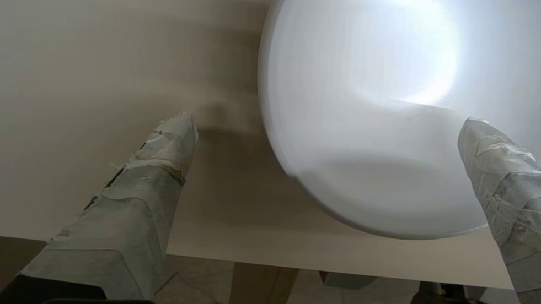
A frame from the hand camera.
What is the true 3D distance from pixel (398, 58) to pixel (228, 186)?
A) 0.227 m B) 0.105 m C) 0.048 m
B
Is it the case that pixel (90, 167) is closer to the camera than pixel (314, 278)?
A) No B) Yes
B
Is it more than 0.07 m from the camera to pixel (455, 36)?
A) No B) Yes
B
